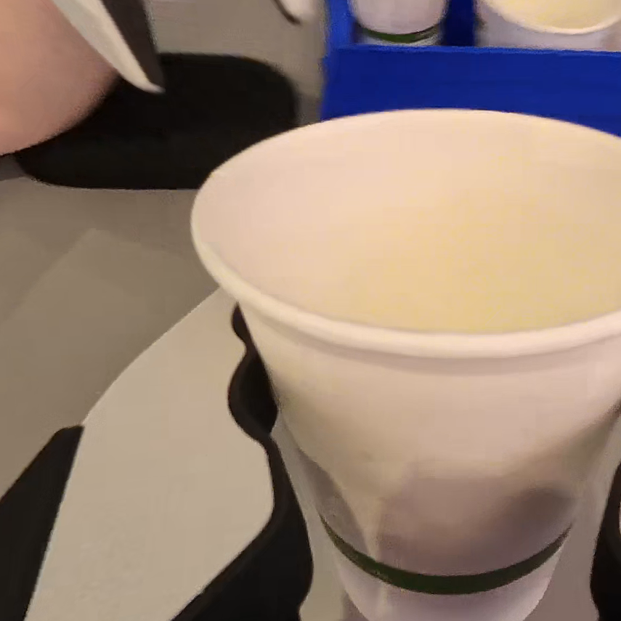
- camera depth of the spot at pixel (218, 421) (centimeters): 9.2
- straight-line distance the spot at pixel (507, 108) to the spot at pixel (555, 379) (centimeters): 33.4
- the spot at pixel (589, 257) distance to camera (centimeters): 11.3
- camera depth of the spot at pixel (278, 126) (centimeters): 43.7
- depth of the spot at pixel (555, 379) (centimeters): 7.4
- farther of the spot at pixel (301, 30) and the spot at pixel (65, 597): spot at pixel (301, 30)
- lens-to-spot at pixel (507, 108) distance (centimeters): 36.2
